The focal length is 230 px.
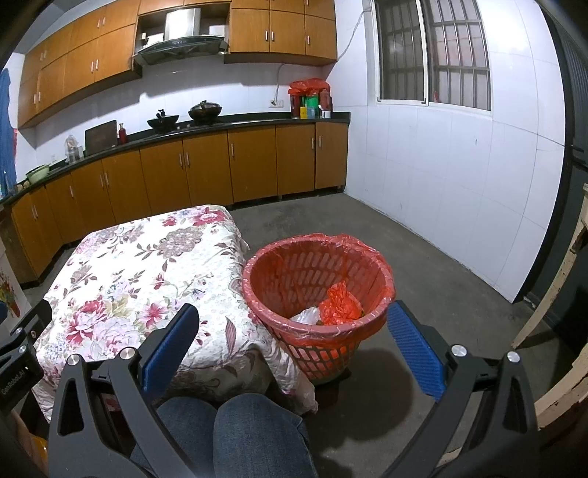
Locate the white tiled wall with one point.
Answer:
[459, 177]

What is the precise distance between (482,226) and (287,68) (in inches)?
95.67

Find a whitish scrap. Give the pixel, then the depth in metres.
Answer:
(307, 316), 0.486 metres

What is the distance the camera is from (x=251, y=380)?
30.6 cm

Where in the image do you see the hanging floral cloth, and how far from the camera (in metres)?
(147, 272), 0.415 metres

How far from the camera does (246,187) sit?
196.2 cm

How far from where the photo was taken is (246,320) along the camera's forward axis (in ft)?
1.05

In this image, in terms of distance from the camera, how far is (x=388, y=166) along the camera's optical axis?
1.70 metres

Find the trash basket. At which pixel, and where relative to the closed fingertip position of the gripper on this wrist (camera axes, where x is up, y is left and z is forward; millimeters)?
(318, 291), offset (-98, -62, 441)

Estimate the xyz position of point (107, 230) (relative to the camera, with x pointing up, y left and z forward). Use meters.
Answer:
(0.029, 0.652, 0.592)

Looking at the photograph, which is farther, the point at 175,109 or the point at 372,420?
the point at 175,109

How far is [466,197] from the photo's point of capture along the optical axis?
1098 mm

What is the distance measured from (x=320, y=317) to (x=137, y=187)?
1.84 m

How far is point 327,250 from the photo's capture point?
53.2 centimetres

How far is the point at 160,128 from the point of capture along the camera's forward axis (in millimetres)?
1597

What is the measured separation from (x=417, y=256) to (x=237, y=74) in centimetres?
238.8

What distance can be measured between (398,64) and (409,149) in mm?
897

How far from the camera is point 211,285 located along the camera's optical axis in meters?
0.38

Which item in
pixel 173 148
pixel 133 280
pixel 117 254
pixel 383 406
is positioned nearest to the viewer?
pixel 133 280

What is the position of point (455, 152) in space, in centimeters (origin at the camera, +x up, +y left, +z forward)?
(54.4, -102.6, 108.9)

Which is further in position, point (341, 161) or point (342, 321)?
point (341, 161)
